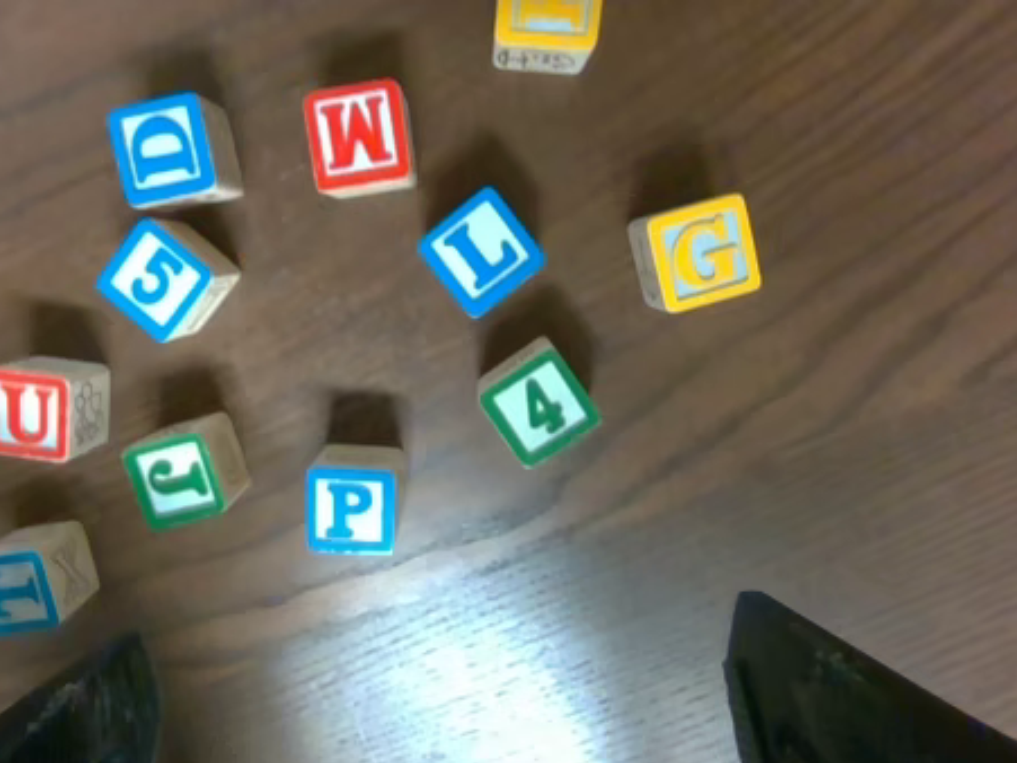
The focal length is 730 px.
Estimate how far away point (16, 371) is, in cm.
25.0
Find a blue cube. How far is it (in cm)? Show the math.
Pixel: (479, 249)
Edge pixels: (442, 283), (519, 224)
Span in pixels = sqrt((519 - 442)^2 + (283 - 224)^2) = 97 px
Physical span ≈ 3.0 cm
Depth = focal length * physical span / span in pixels = 730 * 3.0 / 97 = 22.6 cm
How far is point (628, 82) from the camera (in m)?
0.243
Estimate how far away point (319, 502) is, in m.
0.249
